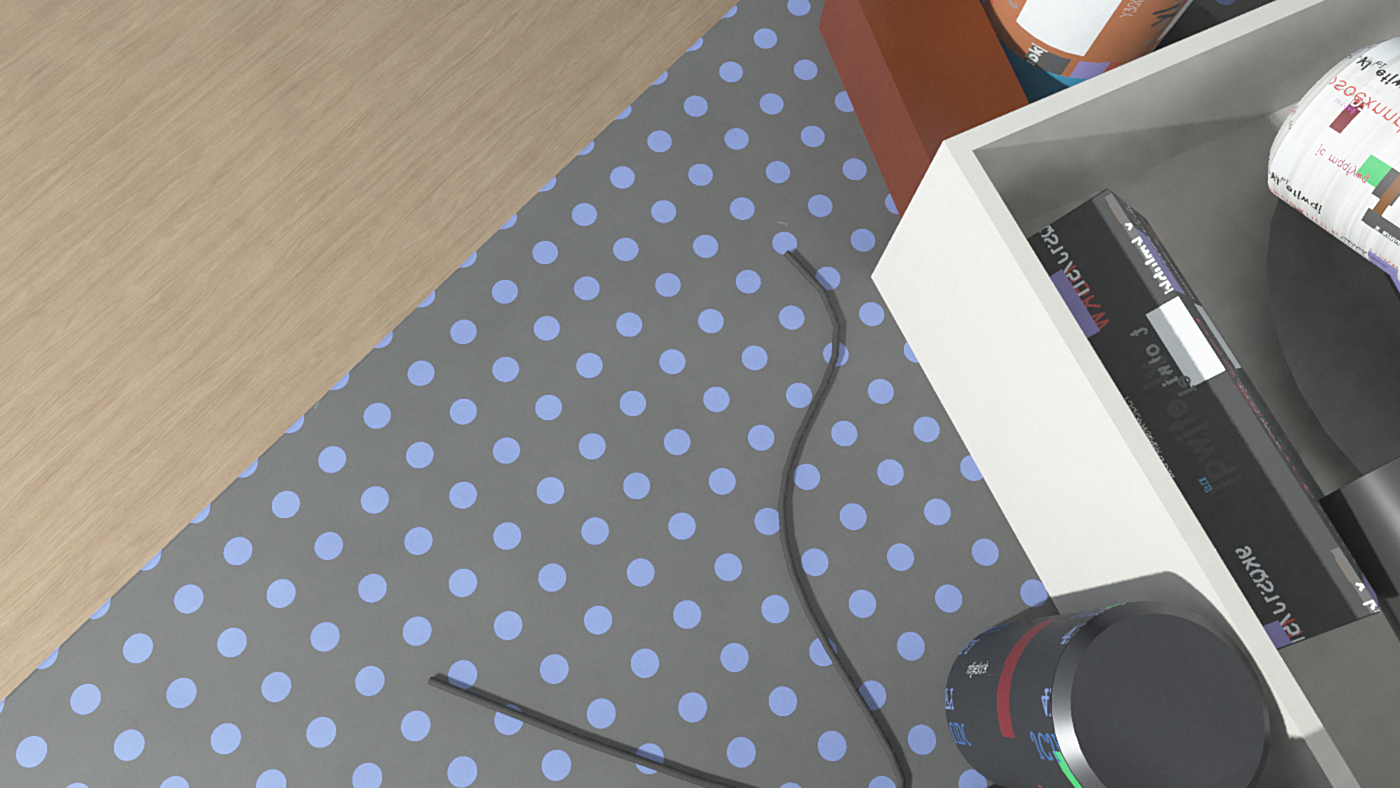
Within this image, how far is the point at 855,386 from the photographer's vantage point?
17.61 inches

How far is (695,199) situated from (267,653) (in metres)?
0.27

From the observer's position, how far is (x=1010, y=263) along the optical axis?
13.38 inches

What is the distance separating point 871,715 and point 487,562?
0.556 ft

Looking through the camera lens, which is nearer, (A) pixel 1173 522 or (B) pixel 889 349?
(A) pixel 1173 522

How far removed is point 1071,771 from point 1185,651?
50mm

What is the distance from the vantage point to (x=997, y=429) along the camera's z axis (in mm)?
405

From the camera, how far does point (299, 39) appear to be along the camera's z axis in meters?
1.51

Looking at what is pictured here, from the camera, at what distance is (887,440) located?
0.44 meters

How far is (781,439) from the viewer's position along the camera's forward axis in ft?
1.44

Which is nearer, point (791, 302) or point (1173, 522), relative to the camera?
point (1173, 522)

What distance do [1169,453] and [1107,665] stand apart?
0.323ft

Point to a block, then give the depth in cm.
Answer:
[917, 78], 43.3 cm

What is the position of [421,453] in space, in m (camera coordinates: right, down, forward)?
(-0.120, 0.026, 0.430)

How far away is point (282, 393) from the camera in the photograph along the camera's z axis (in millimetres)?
1354

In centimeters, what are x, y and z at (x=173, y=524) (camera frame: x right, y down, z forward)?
(-68.3, 16.9, 129.8)

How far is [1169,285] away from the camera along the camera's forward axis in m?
0.36
